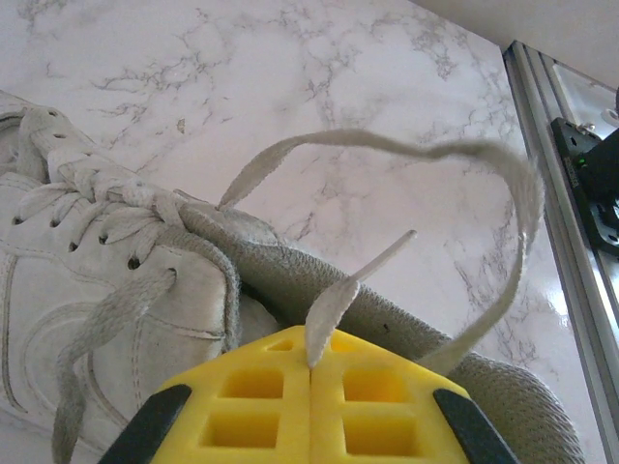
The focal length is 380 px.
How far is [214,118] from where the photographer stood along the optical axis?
0.884 feet

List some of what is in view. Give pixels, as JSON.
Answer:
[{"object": "flat white lace", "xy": [334, 300]}]

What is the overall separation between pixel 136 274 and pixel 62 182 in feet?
0.163

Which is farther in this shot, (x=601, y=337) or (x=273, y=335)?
(x=601, y=337)

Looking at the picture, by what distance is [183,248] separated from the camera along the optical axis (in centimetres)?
9.1

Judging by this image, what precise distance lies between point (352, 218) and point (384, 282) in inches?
1.95

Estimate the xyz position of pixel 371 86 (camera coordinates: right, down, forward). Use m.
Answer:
(0.062, -0.140, 0.367)

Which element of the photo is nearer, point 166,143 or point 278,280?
point 278,280

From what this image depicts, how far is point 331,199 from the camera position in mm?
264

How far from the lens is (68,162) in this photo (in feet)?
0.392

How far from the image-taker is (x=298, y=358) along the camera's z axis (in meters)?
0.075

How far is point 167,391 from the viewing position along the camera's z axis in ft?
0.209

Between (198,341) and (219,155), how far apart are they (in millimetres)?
185

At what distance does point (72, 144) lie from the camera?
0.436 feet

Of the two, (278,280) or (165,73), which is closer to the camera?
(278,280)

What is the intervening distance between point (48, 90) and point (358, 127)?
8.78 inches

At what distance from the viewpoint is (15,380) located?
11.1 centimetres

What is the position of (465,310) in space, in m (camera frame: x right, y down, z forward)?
(0.103, 0.053, 0.247)
